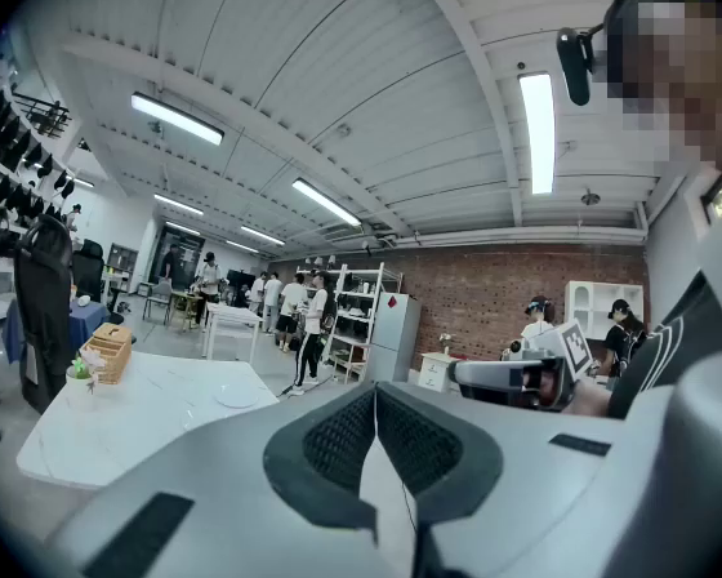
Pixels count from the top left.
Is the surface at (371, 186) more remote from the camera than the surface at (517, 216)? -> yes
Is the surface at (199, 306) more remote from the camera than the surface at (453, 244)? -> yes
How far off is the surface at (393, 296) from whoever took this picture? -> around 3.01 m
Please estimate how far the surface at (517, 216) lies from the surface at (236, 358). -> around 4.67 m
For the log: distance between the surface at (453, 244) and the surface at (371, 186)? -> around 1.62 m
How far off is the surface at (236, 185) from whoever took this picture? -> around 3.16 m
